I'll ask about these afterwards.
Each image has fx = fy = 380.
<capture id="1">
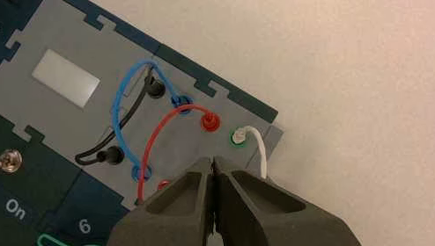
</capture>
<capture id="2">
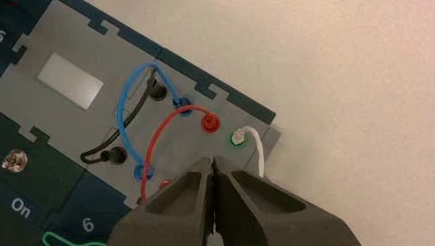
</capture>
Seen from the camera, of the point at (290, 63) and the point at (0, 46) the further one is the point at (290, 63).
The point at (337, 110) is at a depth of 366 millimeters.
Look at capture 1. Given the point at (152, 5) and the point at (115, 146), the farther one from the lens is the point at (152, 5).
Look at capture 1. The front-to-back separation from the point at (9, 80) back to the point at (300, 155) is 81 millimeters.
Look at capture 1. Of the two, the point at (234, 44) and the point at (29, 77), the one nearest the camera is the point at (29, 77).
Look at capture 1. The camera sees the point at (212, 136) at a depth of 268 millimeters.
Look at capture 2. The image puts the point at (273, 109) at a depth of 366 millimeters.
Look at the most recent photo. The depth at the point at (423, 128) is 365 millimeters.
